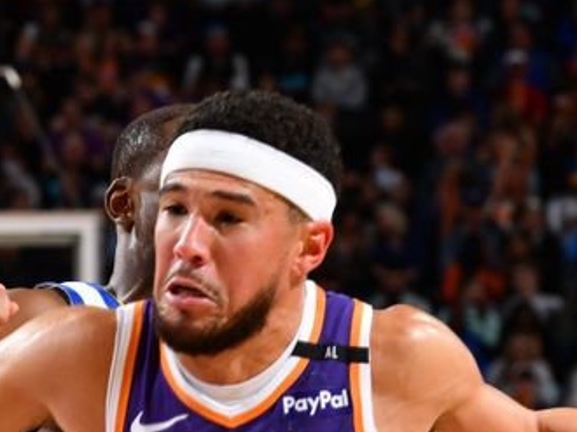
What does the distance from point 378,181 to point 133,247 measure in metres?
11.3

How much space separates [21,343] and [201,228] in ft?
1.27

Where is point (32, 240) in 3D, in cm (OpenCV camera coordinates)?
(-109, 10, 913)

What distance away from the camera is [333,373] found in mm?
3804

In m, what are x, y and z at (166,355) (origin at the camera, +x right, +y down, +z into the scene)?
(-0.22, 0.25, 3.82)

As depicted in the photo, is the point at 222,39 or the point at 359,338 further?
the point at 222,39

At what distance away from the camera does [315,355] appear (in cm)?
382

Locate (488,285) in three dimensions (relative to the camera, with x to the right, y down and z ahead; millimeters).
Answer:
(1343, 469, 14412)

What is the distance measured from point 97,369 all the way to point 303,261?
0.42 m

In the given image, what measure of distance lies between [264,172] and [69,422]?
22.1 inches

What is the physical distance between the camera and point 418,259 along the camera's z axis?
15128 mm

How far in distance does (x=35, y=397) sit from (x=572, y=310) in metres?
10.8

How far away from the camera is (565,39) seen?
1714 cm

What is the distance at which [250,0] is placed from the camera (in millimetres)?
17458

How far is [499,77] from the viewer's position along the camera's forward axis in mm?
16816

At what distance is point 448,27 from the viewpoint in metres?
17.1

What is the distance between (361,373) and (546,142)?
1241 centimetres

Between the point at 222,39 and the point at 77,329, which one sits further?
the point at 222,39

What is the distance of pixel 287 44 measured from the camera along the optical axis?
1693 centimetres

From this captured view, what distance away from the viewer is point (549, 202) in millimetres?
15640

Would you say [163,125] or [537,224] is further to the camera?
[537,224]
